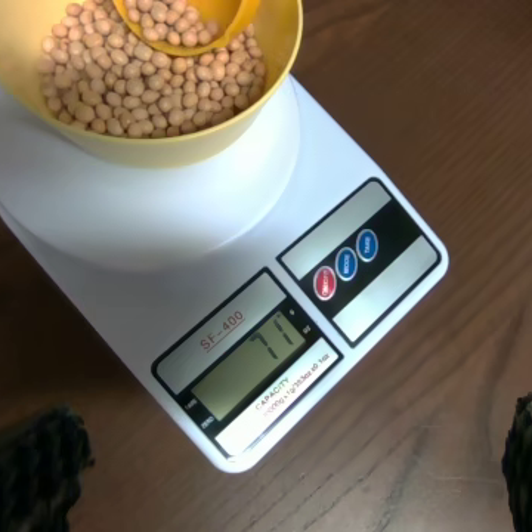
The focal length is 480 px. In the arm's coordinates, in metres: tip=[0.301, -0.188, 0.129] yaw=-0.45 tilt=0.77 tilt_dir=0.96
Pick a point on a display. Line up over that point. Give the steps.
Display: at (275, 340)
Where the gripper would land: (256, 425)
Error right in the image ~ 0.007 m
Error up in the image ~ 0.037 m
Image right, in the arm's axes = (cos(yaw), sin(yaw)) = (cos(-0.45), sin(-0.45)) = (0.900, -0.435)
Image up, in the arm's axes = (-sin(yaw), cos(yaw)) = (0.435, 0.900)
Move = error right * image right + error up * image up = 0.007 * (0.900, -0.435) + 0.037 * (0.435, 0.900) = (0.022, 0.030) m
New position = tip + move = (0.301, -0.188) + (0.022, 0.030) = (0.323, -0.158) m
Distance to move = sqrt(0.022**2 + 0.030**2) = 0.037 m
Lined up before the move (within 0.02 m)? 0.037 >= 0.02, so no
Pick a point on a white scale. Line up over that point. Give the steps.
White scale: at (243, 263)
Where the gripper would land: (256, 425)
Error right in the image ~ -0.009 m
Error up in the image ~ 0.070 m
Image right, in the arm's axes = (cos(yaw), sin(yaw)) = (cos(-0.45), sin(-0.45)) = (0.900, -0.435)
Image up, in the arm's axes = (-sin(yaw), cos(yaw)) = (0.435, 0.900)
Move = error right * image right + error up * image up = -0.009 * (0.900, -0.435) + 0.070 * (0.435, 0.900) = (0.022, 0.067) m
New position = tip + move = (0.301, -0.188) + (0.022, 0.067) = (0.323, -0.121) m
Distance to move = sqrt(0.022**2 + 0.067**2) = 0.071 m
Lined up before the move (within 0.02 m)? 0.071 >= 0.02, so no
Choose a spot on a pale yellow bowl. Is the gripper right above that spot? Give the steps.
Pale yellow bowl: at (9, 22)
Where the gripper would land: (256, 425)
Error right in the image ~ -0.107 m
Error up in the image ~ 0.149 m
Image right, in the arm's axes = (cos(yaw), sin(yaw)) = (cos(-0.45), sin(-0.45)) = (0.900, -0.435)
Image up, in the arm's axes = (-sin(yaw), cos(yaw)) = (0.435, 0.900)
Move = error right * image right + error up * image up = -0.107 * (0.900, -0.435) + 0.149 * (0.435, 0.900) = (-0.031, 0.181) m
New position = tip + move = (0.301, -0.188) + (-0.031, 0.181) = (0.270, -0.007) m
Distance to move = sqrt((-0.031)**2 + 0.181**2) = 0.184 m
Lined up (within 0.02 m)? 0.184 >= 0.02, so no
